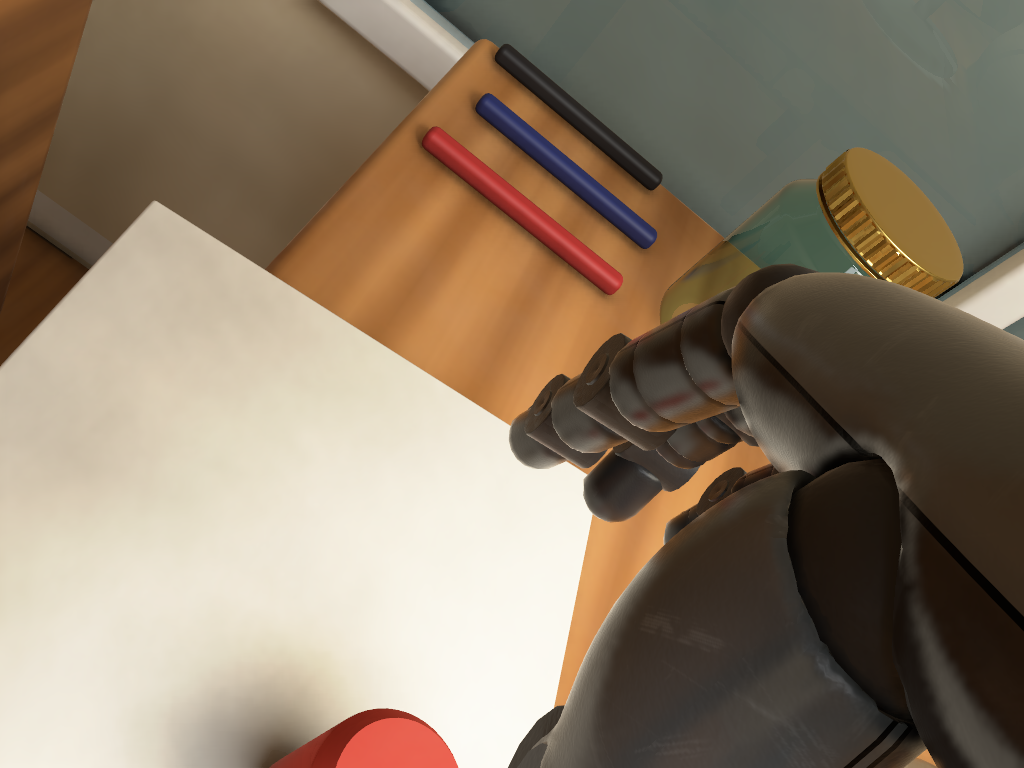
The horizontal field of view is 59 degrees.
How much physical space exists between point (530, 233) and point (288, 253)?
5.73 inches

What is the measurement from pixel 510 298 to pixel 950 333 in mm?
352

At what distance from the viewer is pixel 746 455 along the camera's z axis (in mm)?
483

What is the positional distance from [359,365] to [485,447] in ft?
0.205

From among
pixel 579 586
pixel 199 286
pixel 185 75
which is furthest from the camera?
pixel 185 75

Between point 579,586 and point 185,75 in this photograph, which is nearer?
point 579,586

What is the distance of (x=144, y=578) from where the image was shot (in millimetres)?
270

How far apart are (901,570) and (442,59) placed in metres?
0.762

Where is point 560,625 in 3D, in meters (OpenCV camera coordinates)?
(0.019, 0.094, 0.349)

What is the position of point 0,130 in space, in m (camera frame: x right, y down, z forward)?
(-0.199, -0.099, 0.349)

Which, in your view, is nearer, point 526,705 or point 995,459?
point 995,459

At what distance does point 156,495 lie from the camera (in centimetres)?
28.6

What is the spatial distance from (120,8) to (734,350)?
0.952m

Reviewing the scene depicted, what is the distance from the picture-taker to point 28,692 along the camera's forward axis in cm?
23.8

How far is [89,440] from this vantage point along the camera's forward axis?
28.3 centimetres

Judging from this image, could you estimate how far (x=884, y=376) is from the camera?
0.300 ft

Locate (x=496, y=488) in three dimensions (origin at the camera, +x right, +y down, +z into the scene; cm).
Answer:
(-0.6, 4.3, 36.7)

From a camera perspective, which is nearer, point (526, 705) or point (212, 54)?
point (526, 705)

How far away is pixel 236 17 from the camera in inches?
33.86

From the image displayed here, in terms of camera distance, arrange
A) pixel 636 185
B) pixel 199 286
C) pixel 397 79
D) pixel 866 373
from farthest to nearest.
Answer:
1. pixel 397 79
2. pixel 636 185
3. pixel 199 286
4. pixel 866 373

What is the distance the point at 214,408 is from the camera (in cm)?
31.4

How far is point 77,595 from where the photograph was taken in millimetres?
257

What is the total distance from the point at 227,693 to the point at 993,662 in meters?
0.246
